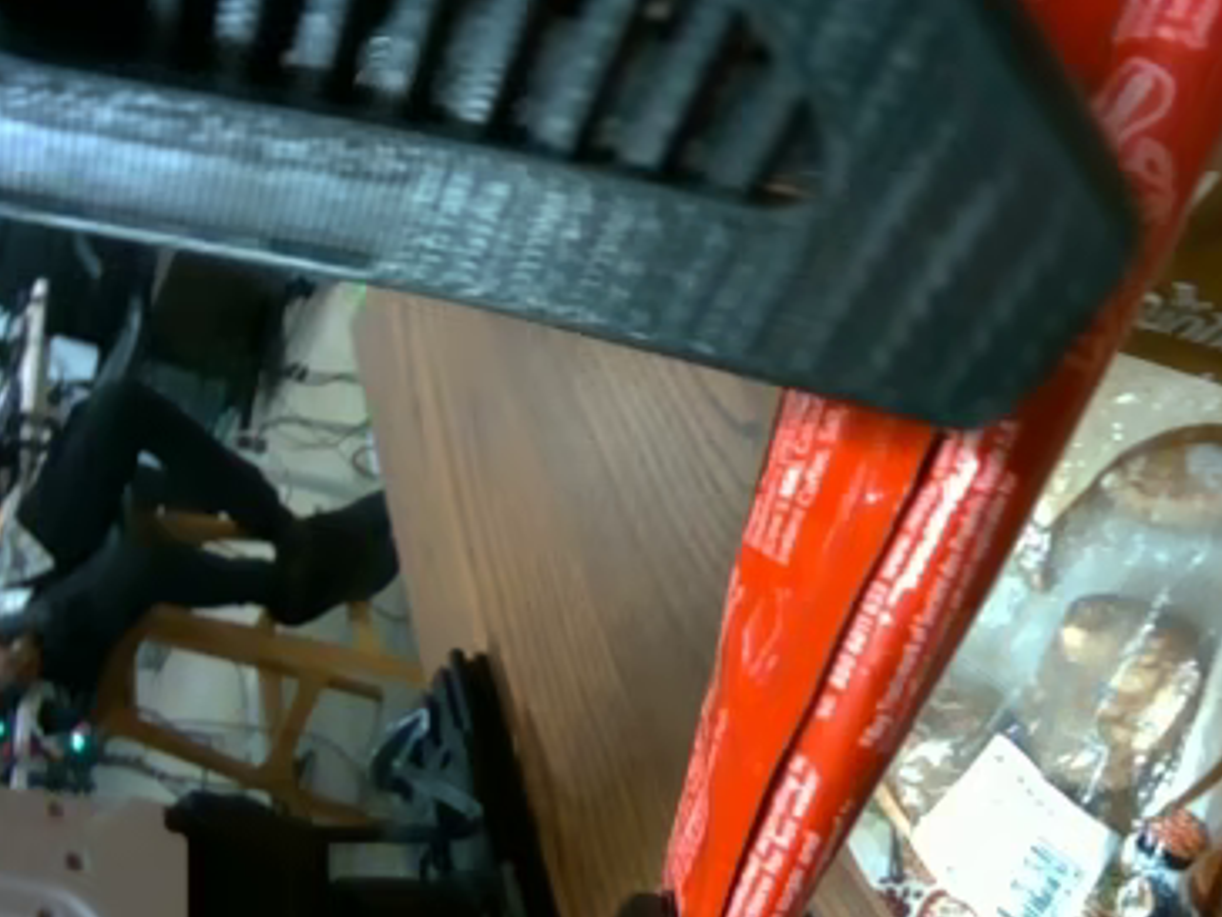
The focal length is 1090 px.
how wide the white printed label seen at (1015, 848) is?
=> 4.4 cm
